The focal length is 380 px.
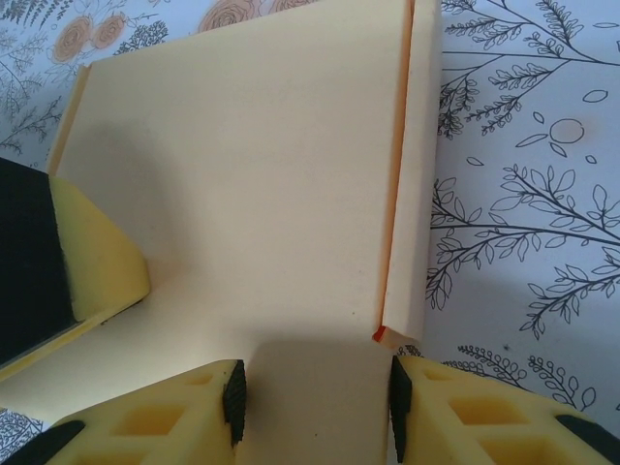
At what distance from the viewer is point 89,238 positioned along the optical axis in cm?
8.7

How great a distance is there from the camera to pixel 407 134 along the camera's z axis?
0.328 feet

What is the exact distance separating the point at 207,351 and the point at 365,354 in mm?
46

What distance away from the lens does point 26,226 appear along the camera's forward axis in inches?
3.02

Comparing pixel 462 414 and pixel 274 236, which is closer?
pixel 462 414

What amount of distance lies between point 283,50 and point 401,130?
54 mm

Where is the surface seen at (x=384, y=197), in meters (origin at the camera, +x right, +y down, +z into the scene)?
(0.018, -0.009, 0.097)

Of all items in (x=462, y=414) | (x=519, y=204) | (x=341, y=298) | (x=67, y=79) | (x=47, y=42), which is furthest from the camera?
(x=47, y=42)

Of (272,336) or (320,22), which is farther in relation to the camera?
(320,22)

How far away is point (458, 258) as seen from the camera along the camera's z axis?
119 millimetres

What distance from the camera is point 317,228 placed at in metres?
0.103

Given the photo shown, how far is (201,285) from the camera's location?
0.114 m

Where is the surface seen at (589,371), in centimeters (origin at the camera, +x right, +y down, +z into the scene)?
(7.2, 3.6, 9.8)

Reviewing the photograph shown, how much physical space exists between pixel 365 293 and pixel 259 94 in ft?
0.248

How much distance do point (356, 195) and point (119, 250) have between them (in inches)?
2.53

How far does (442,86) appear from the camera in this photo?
0.139 meters

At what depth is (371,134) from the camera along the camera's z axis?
10.4 centimetres

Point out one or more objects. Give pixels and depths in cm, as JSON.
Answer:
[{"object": "sheet", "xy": [243, 174], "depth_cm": 11.9}]
